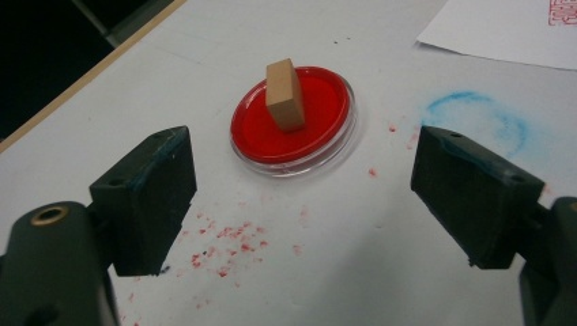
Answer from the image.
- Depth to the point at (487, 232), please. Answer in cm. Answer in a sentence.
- Relative to the camera, the point at (487, 232) sits at a depth of 7.4 centimetres.
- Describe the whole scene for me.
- A pale tabletop holds a clear round dish with a bright red surface and a small wooden block standing on it. Red specks and a smudged blue ring mark the table, and a sheet of paper with a red printed pattern lies at the upper right. Two dark gripper fingers reach in from the left and right sides.
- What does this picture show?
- It shows a gripper's two dark fingers open over a pale, ink-marked table, with a small wooden block standing in a round red dish.
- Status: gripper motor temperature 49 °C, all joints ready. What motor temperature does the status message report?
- 49 °C
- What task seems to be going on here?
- Probably stamping with red ink
